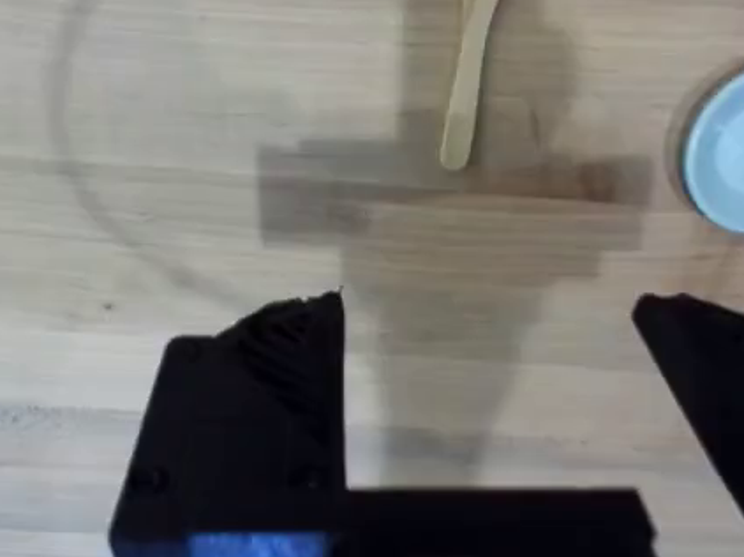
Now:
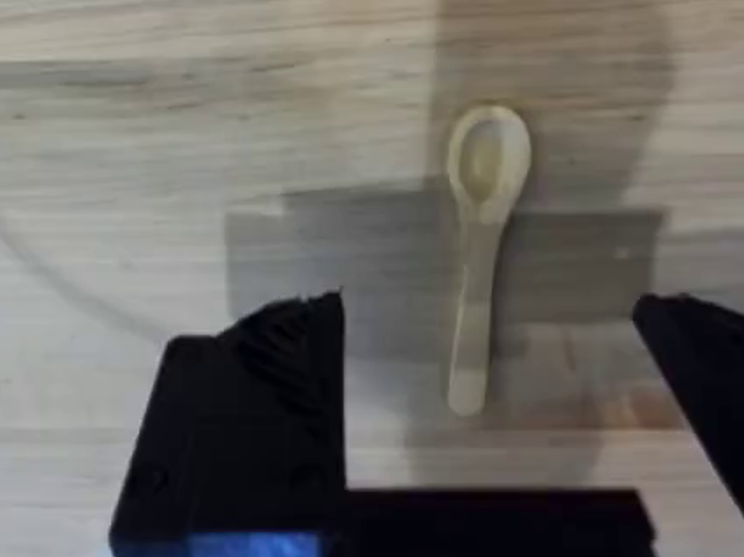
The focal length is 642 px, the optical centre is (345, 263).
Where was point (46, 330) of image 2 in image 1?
[122, 67]
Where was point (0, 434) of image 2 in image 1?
[66, 165]
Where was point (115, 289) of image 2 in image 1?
[185, 35]
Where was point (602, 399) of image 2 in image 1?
[557, 171]
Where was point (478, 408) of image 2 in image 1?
[463, 165]
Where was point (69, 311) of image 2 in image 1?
[144, 51]
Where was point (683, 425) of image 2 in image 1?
[617, 200]
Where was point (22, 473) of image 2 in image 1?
[78, 205]
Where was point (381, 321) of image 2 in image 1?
[393, 84]
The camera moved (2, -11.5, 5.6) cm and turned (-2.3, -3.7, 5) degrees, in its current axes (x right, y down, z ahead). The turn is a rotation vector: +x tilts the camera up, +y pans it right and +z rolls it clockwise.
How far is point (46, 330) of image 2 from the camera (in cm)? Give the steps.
Same point in image 1: (122, 67)
Lens distortion: small
With the camera's turn undone = (122, 67) rotated by (2.3, 3.7, -5) degrees = (148, 61)
Parallax in y = 61 - 330 = -269 px
Pixels from centre = 61 - 263 = -202 px
Depth = (focal length * move down - pixels from centre * move ahead) / parallax = (642 * (-11.5) - (-202) * 5.6) / (-269) = (-7383 - (-1131.2)) / (-269) = -6251.8 / (-269) = 23.2 cm
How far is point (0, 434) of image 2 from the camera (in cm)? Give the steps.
Same point in image 1: (66, 165)
Lens distortion: small
With the camera's turn undone = (66, 165) rotated by (2.3, 3.7, -5) degrees = (104, 164)
Parallax in y = 164 - 434 = -270 px
Pixels from centre = 164 - 263 = -99 px
Depth = (focal length * move down - pixels from centre * move ahead) / parallax = (642 * (-11.5) - (-99) * 5.6) / (-270) = (-7383 - (-554.4)) / (-270) = -6828.6 / (-270) = 25.3 cm
